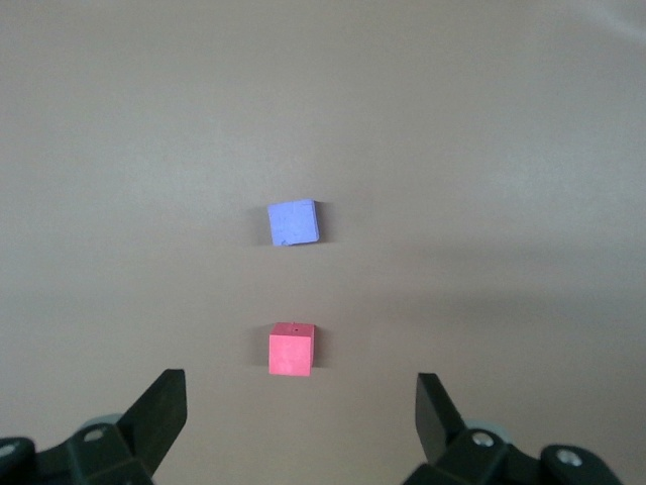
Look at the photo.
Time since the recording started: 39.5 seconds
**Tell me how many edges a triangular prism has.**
A triangular prism has nine edges.

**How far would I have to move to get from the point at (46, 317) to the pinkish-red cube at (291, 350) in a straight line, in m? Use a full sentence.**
From the point at (46, 317) to the pinkish-red cube at (291, 350) it is 0.413 m.

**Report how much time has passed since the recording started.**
39.5 seconds have passed since the recording started.

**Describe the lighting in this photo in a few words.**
Soft and diffuse, with faint shadows.

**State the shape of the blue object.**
The blue object is shaped like a cube.

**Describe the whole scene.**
Two small blocks, one blue and one pink, sit on a plain greyish-beige surface. The blue one is farther up in the view, above the pink one. Two black gripper fingers reach in from the bottom corners.

